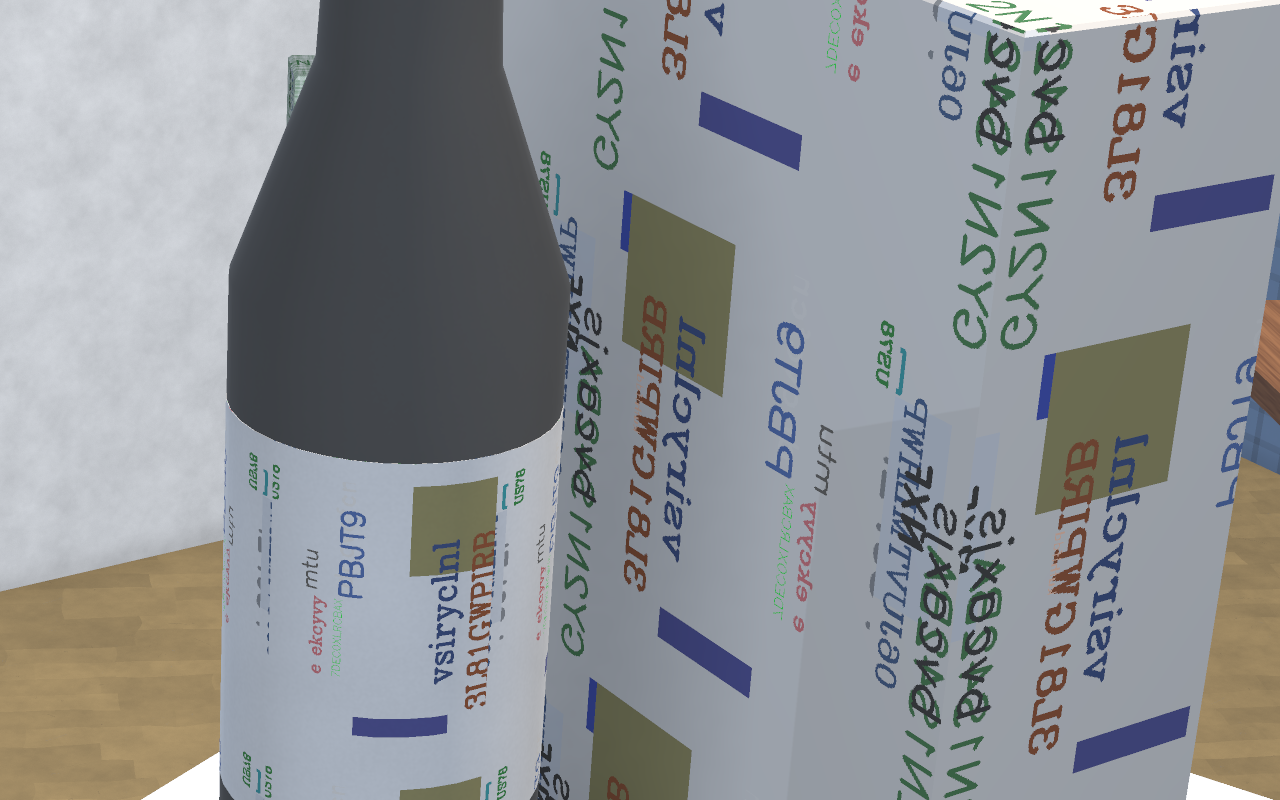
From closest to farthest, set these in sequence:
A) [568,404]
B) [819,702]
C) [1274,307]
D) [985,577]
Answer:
[985,577] < [819,702] < [568,404] < [1274,307]

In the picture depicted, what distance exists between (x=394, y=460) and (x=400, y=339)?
0.022 m

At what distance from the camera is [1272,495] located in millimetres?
4312

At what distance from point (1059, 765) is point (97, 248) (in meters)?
3.232

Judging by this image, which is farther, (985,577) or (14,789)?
(14,789)

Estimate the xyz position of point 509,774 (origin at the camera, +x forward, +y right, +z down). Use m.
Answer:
(0.530, -0.024, 0.068)

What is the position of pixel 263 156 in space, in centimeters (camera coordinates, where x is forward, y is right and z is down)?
(374.6, -48.5, -31.3)

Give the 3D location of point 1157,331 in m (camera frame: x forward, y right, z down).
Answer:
(0.484, 0.086, -0.011)

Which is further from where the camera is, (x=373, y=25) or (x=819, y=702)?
(x=819, y=702)

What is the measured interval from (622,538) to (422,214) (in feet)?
0.317

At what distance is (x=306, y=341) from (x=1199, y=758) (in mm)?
3167

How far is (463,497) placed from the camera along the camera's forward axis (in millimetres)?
499

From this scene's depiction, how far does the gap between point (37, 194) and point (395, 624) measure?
10.337 ft

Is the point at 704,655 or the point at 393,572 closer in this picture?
the point at 393,572

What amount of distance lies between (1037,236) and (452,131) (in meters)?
0.099

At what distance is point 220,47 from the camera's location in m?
3.651

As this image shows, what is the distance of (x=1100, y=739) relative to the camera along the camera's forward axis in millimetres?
513

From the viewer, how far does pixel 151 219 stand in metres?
3.676

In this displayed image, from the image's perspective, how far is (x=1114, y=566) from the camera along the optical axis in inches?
19.64

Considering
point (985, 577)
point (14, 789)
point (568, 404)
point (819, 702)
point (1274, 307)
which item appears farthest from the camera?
point (14, 789)

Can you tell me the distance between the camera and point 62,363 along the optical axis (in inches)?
144.41

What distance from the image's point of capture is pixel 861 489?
49.3 cm

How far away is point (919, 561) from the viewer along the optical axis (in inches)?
19.03
